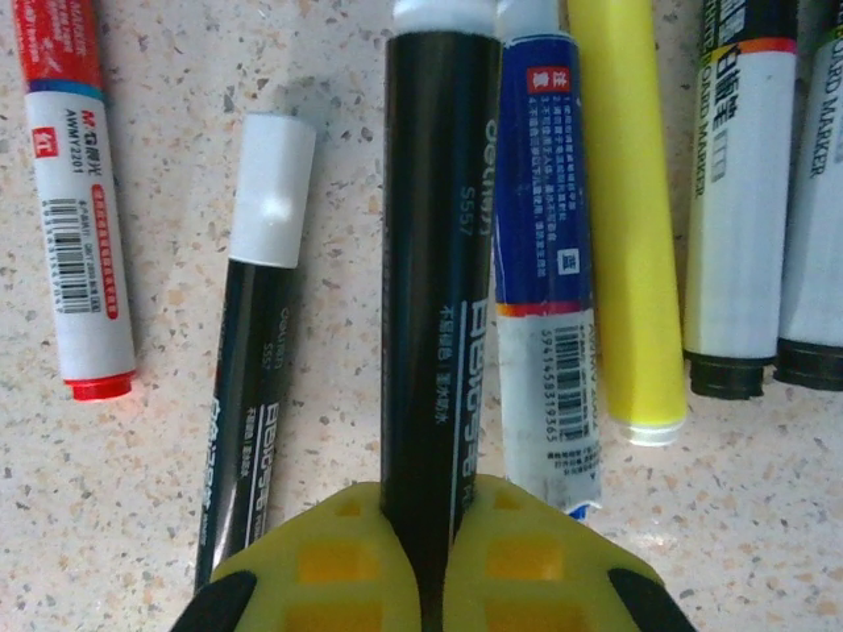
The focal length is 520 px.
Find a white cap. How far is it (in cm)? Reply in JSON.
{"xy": [279, 144], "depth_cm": 10.4}
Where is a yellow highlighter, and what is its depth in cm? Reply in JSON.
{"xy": [613, 29], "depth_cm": 9.3}
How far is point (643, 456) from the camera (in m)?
0.117
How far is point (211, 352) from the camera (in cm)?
12.9
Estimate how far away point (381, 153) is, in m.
0.116
